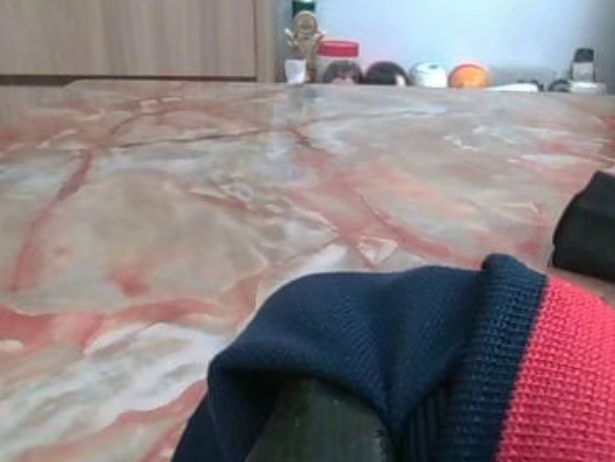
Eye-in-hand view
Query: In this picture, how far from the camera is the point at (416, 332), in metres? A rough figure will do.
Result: Maybe 0.07 metres.
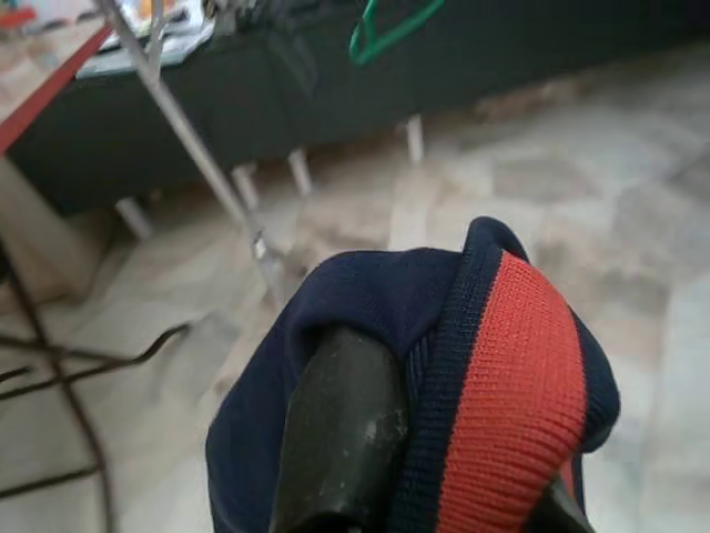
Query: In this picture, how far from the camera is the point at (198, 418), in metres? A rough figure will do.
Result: Maybe 0.94 metres.
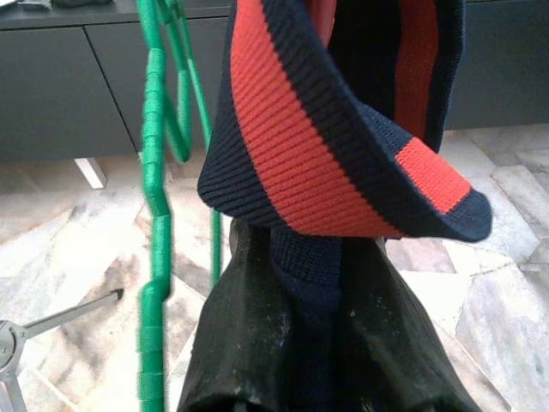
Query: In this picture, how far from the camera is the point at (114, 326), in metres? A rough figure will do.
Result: Maybe 0.79 metres.
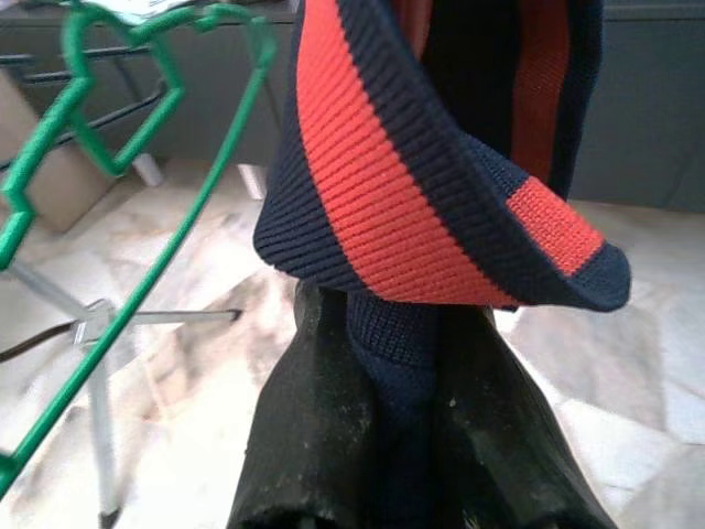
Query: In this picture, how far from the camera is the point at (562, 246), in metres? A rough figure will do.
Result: Maybe 0.06 metres.
